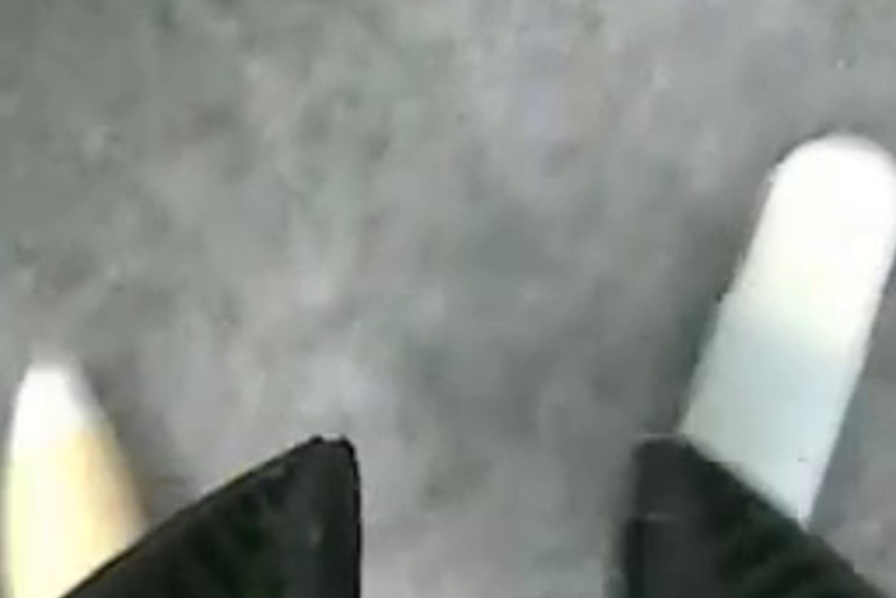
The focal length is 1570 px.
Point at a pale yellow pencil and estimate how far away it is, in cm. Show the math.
Pixel: (57, 484)
Endpoints: (2, 494), (135, 486)
Size in the image = sqrt((135 - 2)^2 + (494 - 486)^2) = 133 px
Real size: about 1.1 cm
Distance = focal length * real size / size in the image = 1570 * 1.1 / 133 = 13.0 cm
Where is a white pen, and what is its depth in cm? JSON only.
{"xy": [761, 361], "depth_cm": 13.4}
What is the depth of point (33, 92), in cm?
12.7
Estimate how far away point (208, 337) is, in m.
0.134
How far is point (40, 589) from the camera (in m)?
0.131
